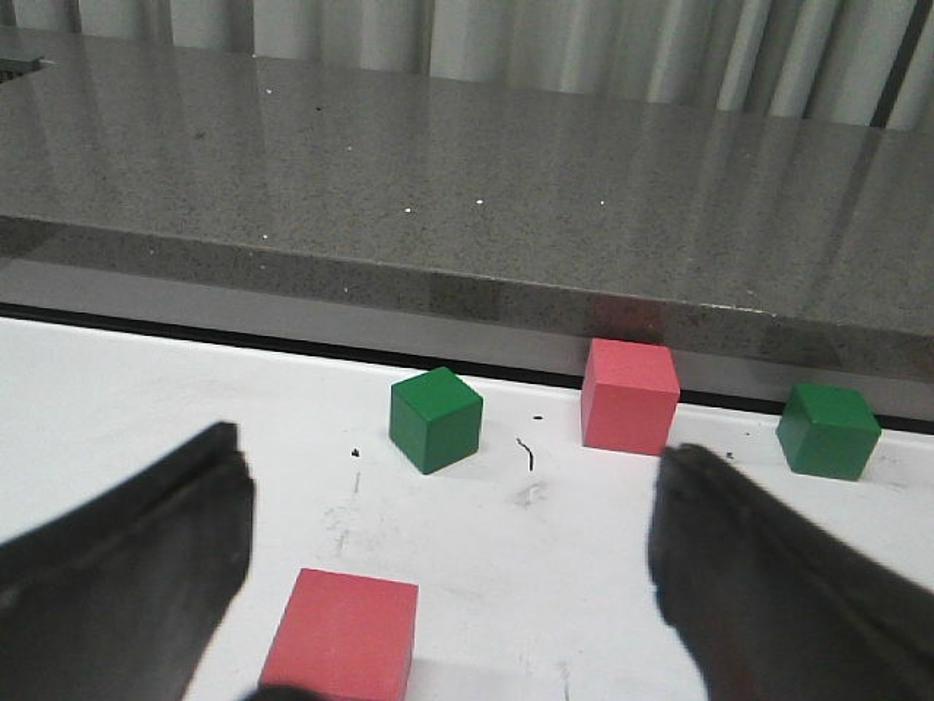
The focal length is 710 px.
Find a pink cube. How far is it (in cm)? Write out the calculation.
Location: (631, 393)
Edge pixels: (623, 449), (637, 344)
Size in the image = √((637 - 623)² + (449 - 344)²) = 106 px
Actual size ≈ 8.1 cm
Distance = focal length · actual size / size in the image = 710 · 8.1 / 106 = 54.3 cm
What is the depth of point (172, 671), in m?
0.091
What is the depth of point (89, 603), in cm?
7.4
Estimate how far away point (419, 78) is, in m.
1.094
